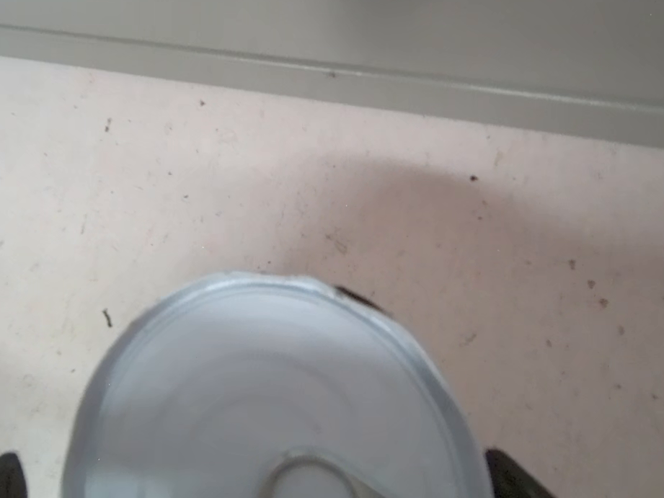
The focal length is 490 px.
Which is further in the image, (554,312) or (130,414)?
(554,312)

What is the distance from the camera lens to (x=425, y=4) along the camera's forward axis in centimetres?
10.5

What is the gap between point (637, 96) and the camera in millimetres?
128

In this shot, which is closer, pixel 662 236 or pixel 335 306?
pixel 335 306

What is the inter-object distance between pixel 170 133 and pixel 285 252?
0.187ft

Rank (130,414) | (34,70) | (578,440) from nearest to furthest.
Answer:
1. (130,414)
2. (578,440)
3. (34,70)

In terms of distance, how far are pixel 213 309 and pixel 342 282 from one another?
0.07m

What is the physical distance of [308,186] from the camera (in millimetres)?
155

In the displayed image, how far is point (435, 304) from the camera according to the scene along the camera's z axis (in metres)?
0.15

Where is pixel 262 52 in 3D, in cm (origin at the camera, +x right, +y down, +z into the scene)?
(-2.1, -5.4, 13.8)

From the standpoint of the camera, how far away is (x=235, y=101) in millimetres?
160

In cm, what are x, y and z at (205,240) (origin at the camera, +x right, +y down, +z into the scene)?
(-4.3, -0.3, 15.5)

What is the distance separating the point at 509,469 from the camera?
3.80 inches

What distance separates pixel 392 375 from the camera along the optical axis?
8.8cm

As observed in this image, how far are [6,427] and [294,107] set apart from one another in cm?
14.0

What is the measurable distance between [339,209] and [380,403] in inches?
2.94

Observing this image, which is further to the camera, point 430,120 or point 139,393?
point 430,120

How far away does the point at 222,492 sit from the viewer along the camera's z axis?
86mm

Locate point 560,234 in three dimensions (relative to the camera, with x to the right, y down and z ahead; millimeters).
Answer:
(61, -5, 148)

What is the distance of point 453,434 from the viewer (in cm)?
8.7

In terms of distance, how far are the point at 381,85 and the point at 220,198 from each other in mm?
60

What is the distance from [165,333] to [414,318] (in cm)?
7.9

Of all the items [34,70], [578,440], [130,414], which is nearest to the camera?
[130,414]
